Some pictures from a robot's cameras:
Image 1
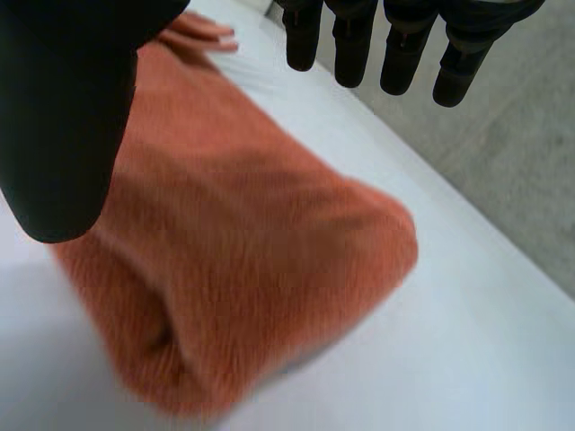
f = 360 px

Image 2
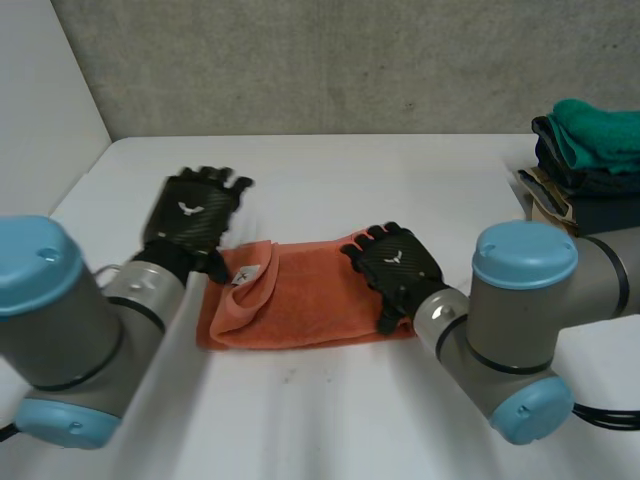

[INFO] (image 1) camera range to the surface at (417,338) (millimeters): 221
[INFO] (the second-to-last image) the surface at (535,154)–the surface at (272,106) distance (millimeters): 430
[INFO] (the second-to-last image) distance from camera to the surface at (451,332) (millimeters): 247
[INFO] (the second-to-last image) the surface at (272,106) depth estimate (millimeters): 387
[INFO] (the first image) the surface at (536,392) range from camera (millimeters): 252
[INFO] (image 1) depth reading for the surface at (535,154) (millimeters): 542
